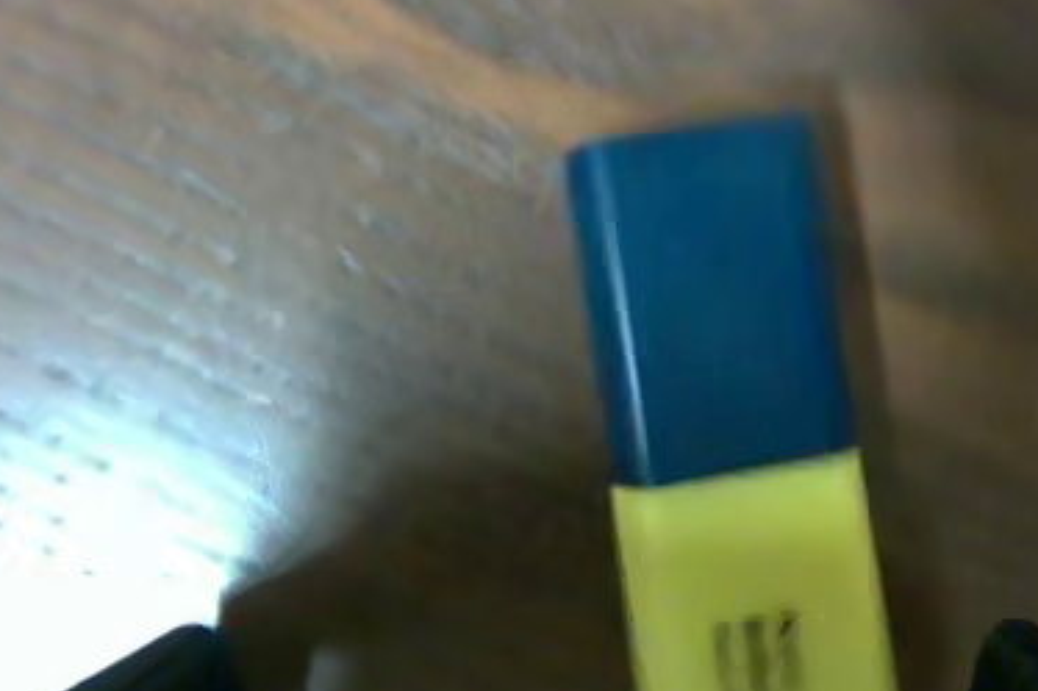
The z-distance from the camera to the blue cap @ (x=720, y=306) is 8.6 cm.
From the image, the width of the blue cap @ (x=720, y=306) is estimated at 2.3 cm.
